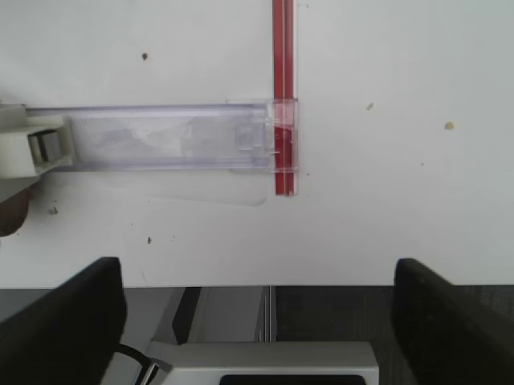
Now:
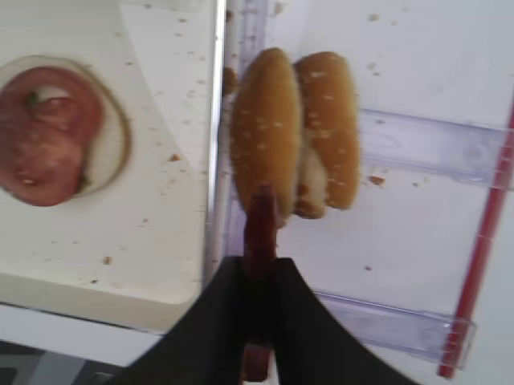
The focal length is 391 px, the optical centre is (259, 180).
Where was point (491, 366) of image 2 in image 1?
[350, 166]
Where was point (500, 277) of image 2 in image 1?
[324, 25]
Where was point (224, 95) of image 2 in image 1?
out of view
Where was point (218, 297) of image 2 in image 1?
on the gripper
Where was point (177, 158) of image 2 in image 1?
out of view
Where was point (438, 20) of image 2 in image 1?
out of view
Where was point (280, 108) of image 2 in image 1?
out of view
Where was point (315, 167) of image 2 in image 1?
out of view
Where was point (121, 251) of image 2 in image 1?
out of view
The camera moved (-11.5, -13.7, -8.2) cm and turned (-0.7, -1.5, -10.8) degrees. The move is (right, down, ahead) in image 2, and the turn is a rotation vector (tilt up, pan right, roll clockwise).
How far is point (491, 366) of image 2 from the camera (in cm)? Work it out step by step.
Same point in image 1: (350, 166)
Lens distortion: small
With the camera's turn undone = (350, 166) rotated by (0.7, 1.5, 10.8) degrees = (362, 180)
Parallax in y = 180 - 366 = -186 px
Pixels from centre = 180 - 180 = 0 px
Depth = (focal length * move down - pixels from centre * move ahead) / parallax = (391 * (-13.7) - 0 * (-8.2)) / (-186) = (-5356.7 - 0) / (-186) = -5356.7 / (-186) = 28.8 cm
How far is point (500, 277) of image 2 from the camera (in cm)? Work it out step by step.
Same point in image 1: (324, 25)
Lens distortion: small
With the camera's turn undone = (324, 25) rotated by (0.7, 1.5, 10.8) degrees = (364, 35)
Parallax in y = 35 - 277 = -242 px
Pixels from centre = 35 - 180 = -145 px
Depth = (focal length * move down - pixels from centre * move ahead) / parallax = (391 * (-13.7) - (-145) * (-8.2)) / (-242) = (-5356.7 - 1189) / (-242) = -6545.7 / (-242) = 27.0 cm
